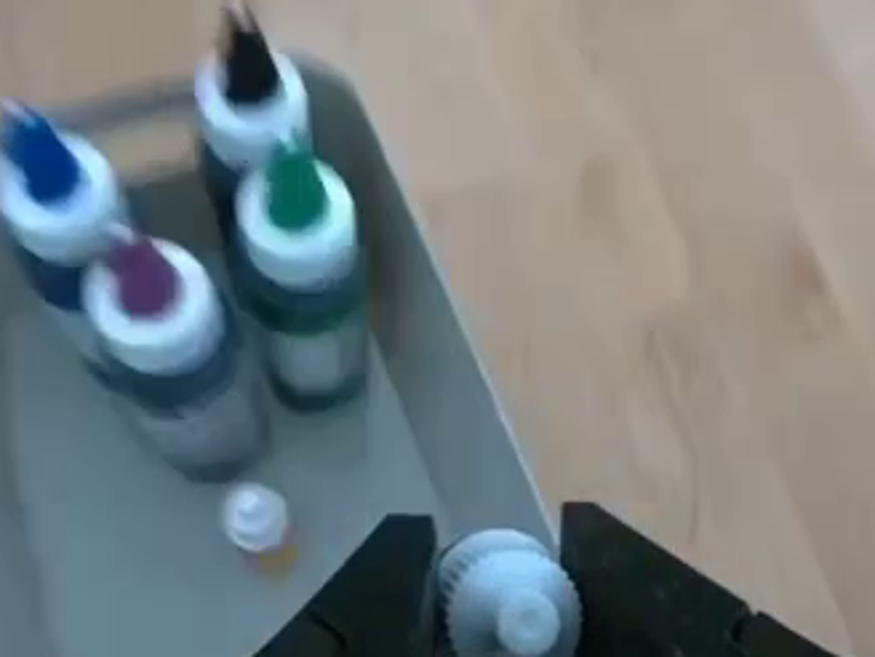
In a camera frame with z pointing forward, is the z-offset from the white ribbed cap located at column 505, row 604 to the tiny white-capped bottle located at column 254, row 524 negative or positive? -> positive
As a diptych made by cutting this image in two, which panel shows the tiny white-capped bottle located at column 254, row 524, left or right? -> left
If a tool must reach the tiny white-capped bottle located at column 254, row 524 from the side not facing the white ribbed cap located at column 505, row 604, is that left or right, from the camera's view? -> left
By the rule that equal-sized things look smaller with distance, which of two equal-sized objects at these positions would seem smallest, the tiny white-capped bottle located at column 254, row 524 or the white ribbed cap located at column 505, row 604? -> the tiny white-capped bottle
